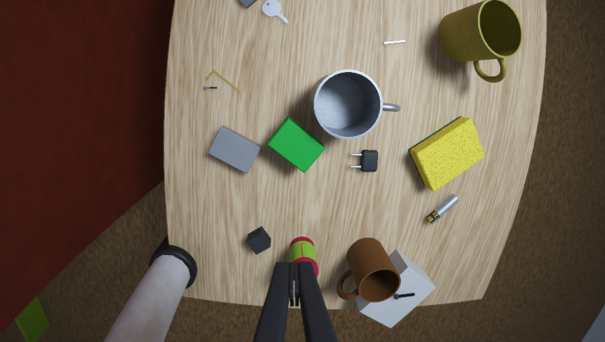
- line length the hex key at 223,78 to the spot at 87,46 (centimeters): 44.1
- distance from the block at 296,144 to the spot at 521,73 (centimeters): 44.4
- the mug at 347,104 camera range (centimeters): 42.1
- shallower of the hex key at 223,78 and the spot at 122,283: hex key at 223,78
